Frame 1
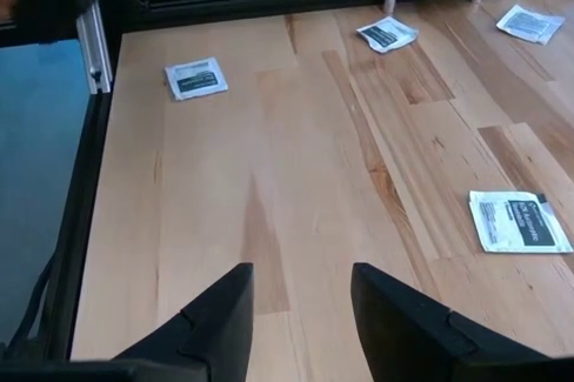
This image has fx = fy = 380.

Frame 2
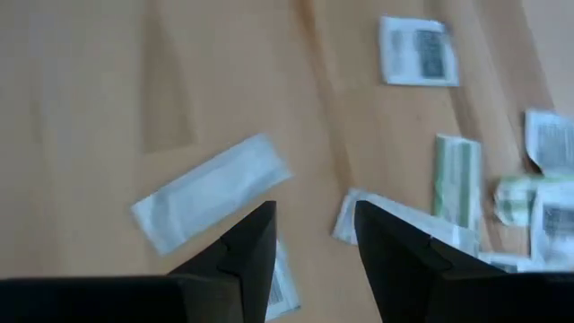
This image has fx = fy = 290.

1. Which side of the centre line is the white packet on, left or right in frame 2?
left
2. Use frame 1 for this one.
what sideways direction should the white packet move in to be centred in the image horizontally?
left
